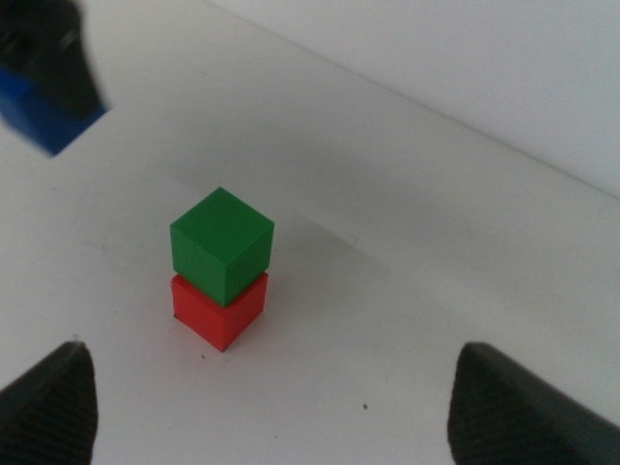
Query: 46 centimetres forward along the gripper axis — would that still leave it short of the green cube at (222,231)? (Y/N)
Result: N
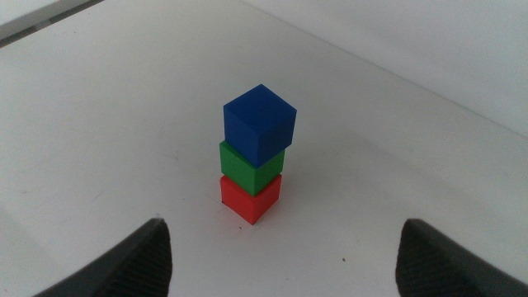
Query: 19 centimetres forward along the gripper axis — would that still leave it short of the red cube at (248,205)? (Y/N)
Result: Y
